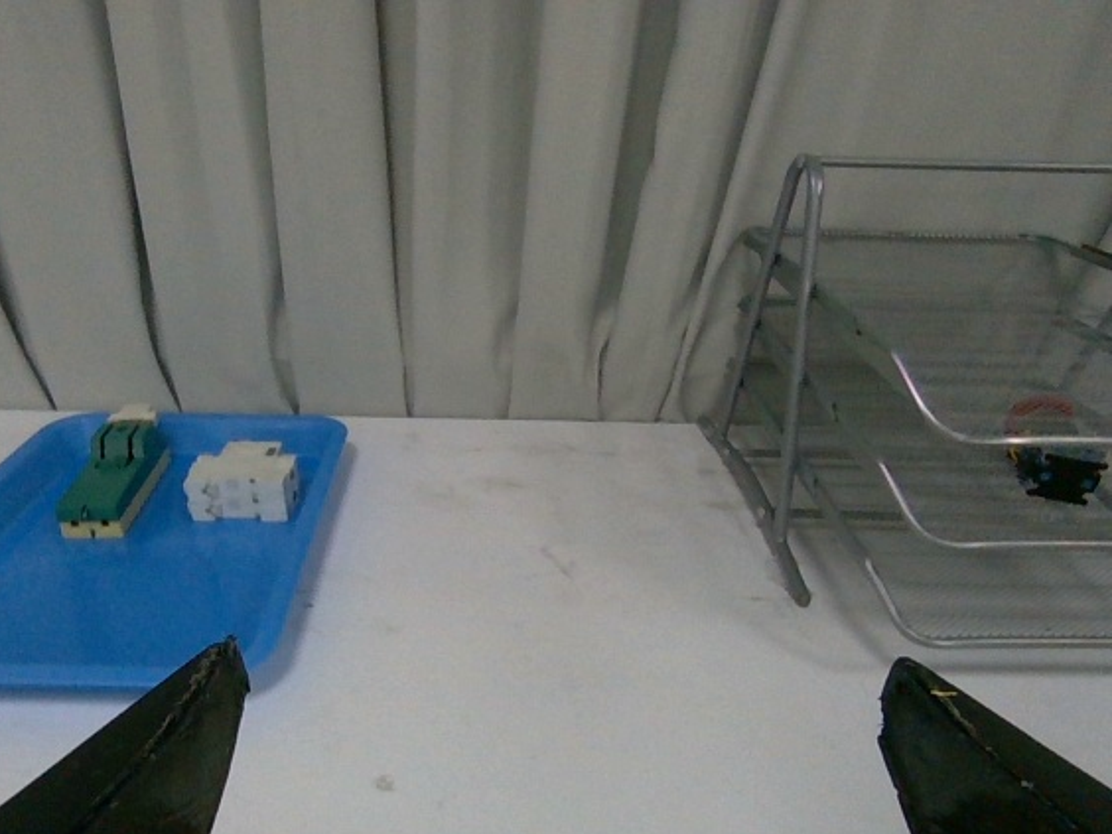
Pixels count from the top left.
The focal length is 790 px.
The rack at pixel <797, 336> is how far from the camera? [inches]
20.6 inches
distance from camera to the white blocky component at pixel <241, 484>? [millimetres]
583 millimetres
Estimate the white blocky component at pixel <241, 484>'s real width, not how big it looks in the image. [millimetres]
83 millimetres
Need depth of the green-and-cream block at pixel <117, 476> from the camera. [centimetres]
59.2 centimetres
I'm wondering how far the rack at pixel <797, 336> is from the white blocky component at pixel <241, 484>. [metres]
0.405 metres
